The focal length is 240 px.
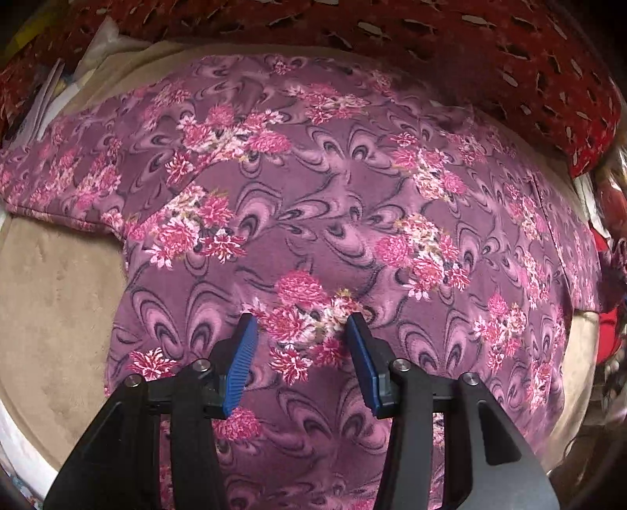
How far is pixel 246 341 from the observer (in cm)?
10.1

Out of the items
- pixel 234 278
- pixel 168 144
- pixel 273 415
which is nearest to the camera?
pixel 273 415

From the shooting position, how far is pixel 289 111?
17.4 cm

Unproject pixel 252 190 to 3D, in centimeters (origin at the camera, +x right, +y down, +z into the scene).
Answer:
(-3.0, -4.0, 14.5)

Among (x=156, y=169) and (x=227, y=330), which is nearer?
(x=227, y=330)

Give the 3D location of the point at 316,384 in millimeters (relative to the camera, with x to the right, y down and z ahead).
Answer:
(8, 66, 112)

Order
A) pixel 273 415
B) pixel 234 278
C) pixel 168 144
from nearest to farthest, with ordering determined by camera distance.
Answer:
pixel 273 415, pixel 234 278, pixel 168 144

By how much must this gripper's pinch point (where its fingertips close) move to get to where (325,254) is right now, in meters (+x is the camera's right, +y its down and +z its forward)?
(0.014, -0.035, 0.004)

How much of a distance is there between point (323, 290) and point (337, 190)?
0.07m

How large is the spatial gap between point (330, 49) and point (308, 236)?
285mm

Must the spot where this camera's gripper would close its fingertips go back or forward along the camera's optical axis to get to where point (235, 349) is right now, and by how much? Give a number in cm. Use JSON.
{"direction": "back", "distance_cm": 4.1}

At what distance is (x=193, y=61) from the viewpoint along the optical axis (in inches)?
7.93

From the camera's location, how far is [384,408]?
2.50 inches

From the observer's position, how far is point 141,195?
0.14 metres

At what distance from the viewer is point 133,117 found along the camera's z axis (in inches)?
6.37

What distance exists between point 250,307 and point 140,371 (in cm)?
8.0

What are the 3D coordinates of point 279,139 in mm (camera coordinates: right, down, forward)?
(-15, -84, 161)

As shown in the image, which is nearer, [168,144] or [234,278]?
[234,278]

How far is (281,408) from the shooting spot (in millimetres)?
105

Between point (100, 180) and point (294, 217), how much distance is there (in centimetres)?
16.2

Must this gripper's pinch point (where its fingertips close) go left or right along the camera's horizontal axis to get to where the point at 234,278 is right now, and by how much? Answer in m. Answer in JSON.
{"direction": "left", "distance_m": 0.035}

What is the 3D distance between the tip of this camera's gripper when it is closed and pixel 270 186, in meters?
0.08

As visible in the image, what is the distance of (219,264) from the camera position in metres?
0.13

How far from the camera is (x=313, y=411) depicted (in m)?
0.11

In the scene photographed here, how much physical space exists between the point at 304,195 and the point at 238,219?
4.3 centimetres

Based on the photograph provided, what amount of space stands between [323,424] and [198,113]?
0.24 metres

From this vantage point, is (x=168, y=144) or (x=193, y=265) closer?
(x=193, y=265)
